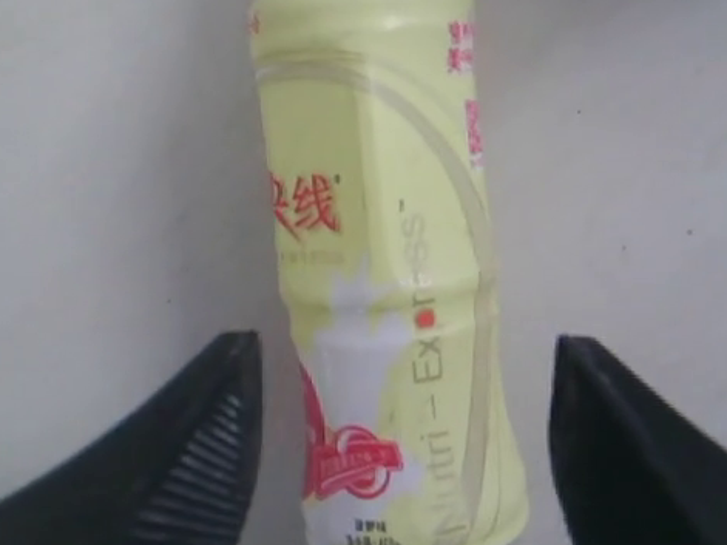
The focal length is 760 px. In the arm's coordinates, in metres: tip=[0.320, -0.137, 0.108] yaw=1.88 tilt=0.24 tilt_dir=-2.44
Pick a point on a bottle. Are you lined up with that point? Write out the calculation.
Bottle: at (363, 25)
Where the gripper would land: (440, 276)
Offset right in the image ≈ -0.019 m
Offset up in the image ≈ 0.062 m
Image right, in the arm's axes = (cos(yaw), sin(yaw)) = (cos(1.88), sin(1.88)) = (-0.304, 0.953)
Image up, in the arm's axes = (-sin(yaw), cos(yaw)) = (-0.953, -0.304)
Move = offset right × image right + offset up × image up = -0.019 × (-0.304, 0.953) + 0.062 × (-0.953, -0.304) = (-0.053, -0.037) m
New position = tip + move = (0.320, -0.137) + (-0.053, -0.037) = (0.267, -0.174) m
Length of the move = √((-0.053)² + (-0.037)²) = 0.065 m
Lined up (within 0.02 m)? 0.065 ≥ 0.02, so no
